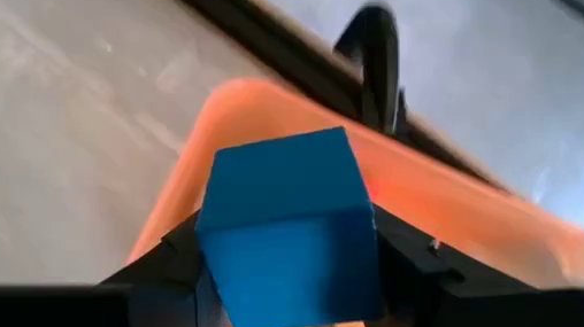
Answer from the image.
Q: What's the actual width across the blue block? No need to be exact. Tell me briefly.
A: My estimate is 3 cm.
Q: Which is nearest the camera out of the orange plastic tray and the blue block? Tell me briefly.
A: That would be the blue block.
Q: How far do you reckon the blue block near column 286, row 233 is from the orange plastic tray near column 493, row 226? No need to be exact. Tell me briefly.
A: I get 18 cm.
